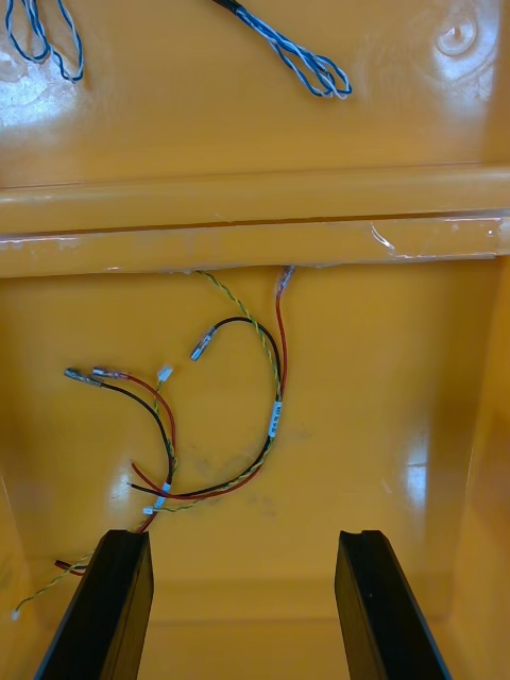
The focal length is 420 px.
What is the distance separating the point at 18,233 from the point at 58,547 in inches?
9.18

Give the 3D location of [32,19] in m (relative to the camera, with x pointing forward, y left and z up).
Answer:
(0.187, 0.096, 0.144)

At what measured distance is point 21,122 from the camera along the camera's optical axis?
202 millimetres

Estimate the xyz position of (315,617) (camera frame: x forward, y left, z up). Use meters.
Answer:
(0.312, -0.052, -0.209)

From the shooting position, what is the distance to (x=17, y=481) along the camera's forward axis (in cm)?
27.3

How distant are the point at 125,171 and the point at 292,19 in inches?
4.08

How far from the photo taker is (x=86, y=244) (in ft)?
0.523

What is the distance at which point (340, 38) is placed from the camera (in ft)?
0.623

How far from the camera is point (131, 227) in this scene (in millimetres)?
159

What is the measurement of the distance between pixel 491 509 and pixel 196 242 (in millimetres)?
228

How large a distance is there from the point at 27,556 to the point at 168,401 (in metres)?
0.165

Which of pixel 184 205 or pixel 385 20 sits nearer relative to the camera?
pixel 184 205

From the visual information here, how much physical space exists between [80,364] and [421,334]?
19.7 cm

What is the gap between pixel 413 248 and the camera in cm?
15.9

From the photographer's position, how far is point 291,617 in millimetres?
312

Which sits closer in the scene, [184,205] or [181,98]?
[184,205]

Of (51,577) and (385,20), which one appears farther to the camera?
(51,577)

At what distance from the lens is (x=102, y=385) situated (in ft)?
0.802

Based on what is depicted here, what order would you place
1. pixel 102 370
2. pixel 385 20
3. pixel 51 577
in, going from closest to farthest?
1. pixel 385 20
2. pixel 102 370
3. pixel 51 577

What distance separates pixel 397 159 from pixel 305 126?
49 mm

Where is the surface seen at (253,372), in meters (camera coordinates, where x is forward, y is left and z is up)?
(0.246, -0.004, -0.019)

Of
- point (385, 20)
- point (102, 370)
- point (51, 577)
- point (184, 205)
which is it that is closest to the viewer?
point (184, 205)

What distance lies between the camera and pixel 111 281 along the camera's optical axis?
22.8cm
